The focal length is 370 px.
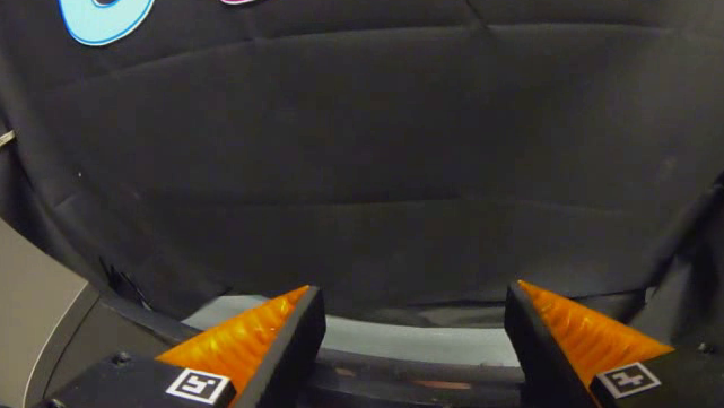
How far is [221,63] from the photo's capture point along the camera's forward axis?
1.710 feet

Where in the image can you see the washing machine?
(407, 363)

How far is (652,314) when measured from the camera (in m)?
0.677

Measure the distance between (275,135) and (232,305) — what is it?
0.904 meters

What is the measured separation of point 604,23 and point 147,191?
3.197ft

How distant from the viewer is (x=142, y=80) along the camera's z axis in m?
0.563

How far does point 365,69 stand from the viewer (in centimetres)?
49.3

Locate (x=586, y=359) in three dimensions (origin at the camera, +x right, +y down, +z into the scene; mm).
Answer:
(63, 57, 86)

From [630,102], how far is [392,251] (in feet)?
1.790

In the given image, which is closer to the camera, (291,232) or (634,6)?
(634,6)

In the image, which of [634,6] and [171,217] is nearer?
[634,6]

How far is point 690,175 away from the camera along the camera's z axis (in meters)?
0.503

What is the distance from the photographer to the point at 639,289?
76.0cm

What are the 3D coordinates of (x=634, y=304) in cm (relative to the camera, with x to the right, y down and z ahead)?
(71.5, 35.3, 77.8)

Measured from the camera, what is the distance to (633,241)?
63.2 cm

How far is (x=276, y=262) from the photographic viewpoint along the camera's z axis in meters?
0.861

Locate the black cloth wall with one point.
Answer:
(407, 126)

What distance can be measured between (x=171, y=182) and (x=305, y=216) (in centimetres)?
31.8

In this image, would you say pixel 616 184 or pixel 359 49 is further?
pixel 616 184
